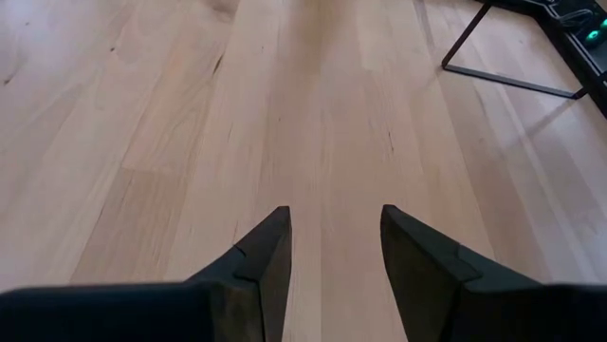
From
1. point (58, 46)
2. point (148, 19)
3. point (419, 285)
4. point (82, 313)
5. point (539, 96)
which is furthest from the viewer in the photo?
point (539, 96)

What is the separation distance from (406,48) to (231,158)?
0.882 feet

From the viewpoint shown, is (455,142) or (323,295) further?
(455,142)

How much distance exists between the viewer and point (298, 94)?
286 mm

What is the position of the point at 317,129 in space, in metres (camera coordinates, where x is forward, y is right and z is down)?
(0.267, 0.013, -0.036)

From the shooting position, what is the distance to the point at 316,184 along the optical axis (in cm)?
23.6

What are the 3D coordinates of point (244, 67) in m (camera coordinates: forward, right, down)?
(0.289, -0.054, -0.097)

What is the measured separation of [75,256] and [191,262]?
63 millimetres

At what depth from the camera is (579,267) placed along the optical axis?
0.25 meters

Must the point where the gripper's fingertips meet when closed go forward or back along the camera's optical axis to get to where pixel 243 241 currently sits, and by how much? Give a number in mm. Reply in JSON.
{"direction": "back", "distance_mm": 33}

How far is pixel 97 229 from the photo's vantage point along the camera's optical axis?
0.18 metres

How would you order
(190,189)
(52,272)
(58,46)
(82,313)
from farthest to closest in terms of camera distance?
(58,46), (190,189), (52,272), (82,313)

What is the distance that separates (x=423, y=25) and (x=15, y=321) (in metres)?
0.48

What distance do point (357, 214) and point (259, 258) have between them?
0.557 feet

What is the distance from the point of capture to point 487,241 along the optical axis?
24.4 centimetres

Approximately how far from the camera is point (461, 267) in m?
0.07

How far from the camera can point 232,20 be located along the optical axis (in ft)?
1.07

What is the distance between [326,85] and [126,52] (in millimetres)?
181

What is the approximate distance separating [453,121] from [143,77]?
0.30 m

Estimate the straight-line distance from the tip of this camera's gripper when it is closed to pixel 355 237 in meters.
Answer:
0.12

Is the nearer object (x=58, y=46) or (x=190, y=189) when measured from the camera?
(x=190, y=189)

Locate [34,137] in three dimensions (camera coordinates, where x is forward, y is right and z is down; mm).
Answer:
(204, -179, -23)

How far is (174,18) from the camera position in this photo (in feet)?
1.00

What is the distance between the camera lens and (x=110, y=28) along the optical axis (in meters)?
0.28

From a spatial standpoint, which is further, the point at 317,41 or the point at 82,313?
the point at 317,41

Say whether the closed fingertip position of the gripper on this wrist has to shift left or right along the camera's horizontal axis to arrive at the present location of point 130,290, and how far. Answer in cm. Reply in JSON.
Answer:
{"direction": "left", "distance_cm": 3.1}

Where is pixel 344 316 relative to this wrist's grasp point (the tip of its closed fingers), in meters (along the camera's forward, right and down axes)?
(0.078, 0.016, 0.070)
